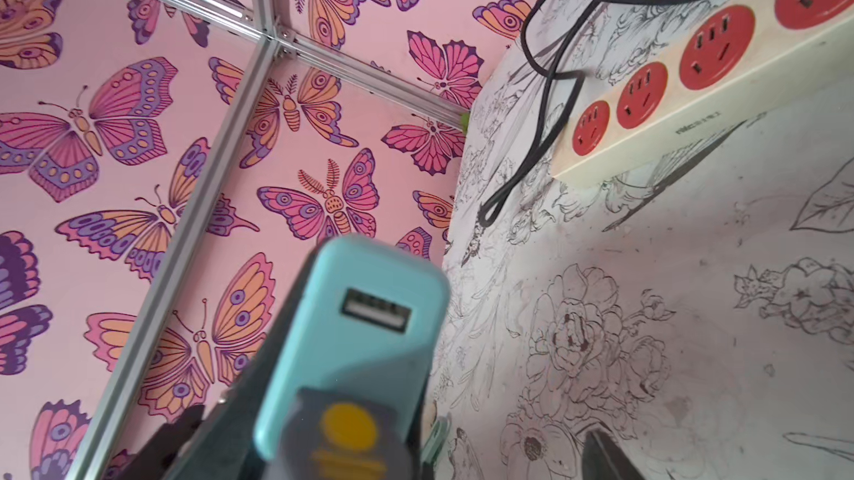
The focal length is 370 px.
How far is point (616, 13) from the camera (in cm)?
32.8
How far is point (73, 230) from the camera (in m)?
0.532
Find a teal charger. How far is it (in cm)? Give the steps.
Location: (364, 329)
Edge pixels: (286, 338), (422, 386)
Apparent size = √((422 - 286)² + (386 - 338)²) = 144 px
Physical size ≈ 2.6 cm
Depth = focal length × physical size / apparent size = 370 × 2.6 / 144 = 6.7 cm
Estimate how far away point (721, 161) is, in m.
0.194
